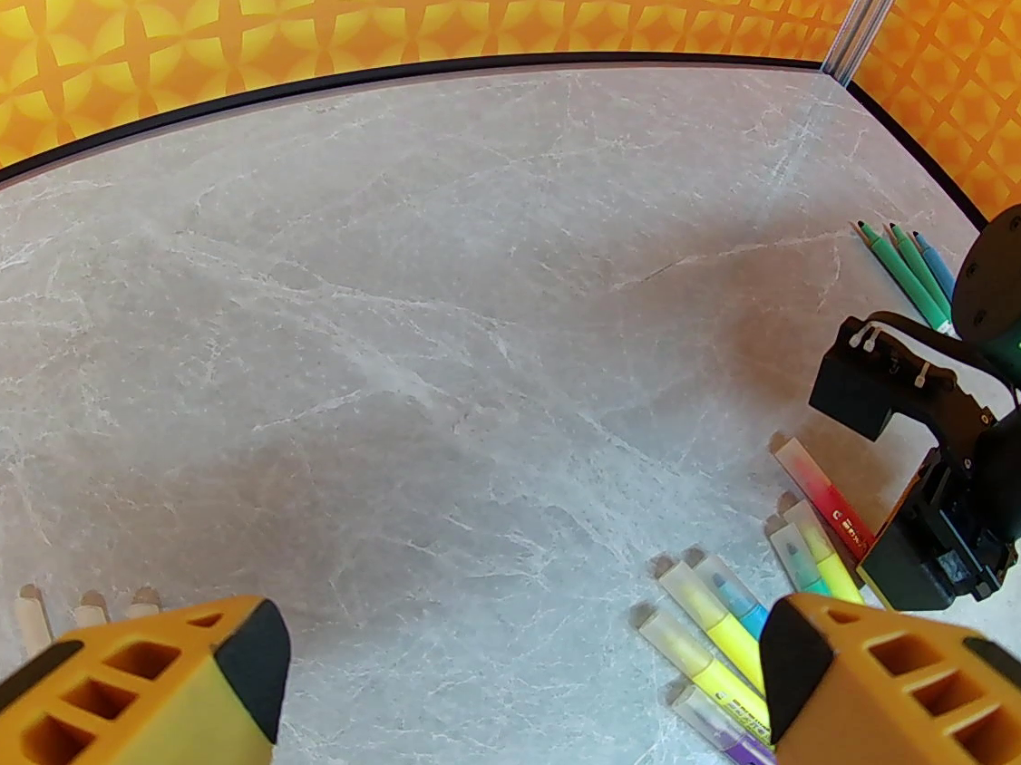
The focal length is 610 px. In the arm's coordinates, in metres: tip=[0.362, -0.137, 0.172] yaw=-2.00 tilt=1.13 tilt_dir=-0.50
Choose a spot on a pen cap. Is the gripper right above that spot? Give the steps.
Pen cap: at (659, 629)
Where the gripper would land: (422, 675)
Offset right in the image ≈ 0.103 m
Offset up in the image ≈ 0.017 m
Image right, in the arm's axes = (cos(yaw), sin(yaw)) = (cos(-2.00), sin(-2.00)) = (-0.416, -0.909)
Image up, in the arm's axes = (-sin(yaw), cos(yaw)) = (0.909, -0.416)
Move = offset right × image right + offset up × image up = 0.103 × (-0.416, -0.909) + 0.017 × (0.909, -0.416) = (-0.027, -0.101) m
Goal = tip + move = (0.362, -0.137) + (-0.027, -0.101) = (0.335, -0.238) m
Distance to move = √((-0.027)² + (-0.101)²) = 0.105 m
Lined up (within 0.02 m)? 0.105 ≥ 0.02, so no
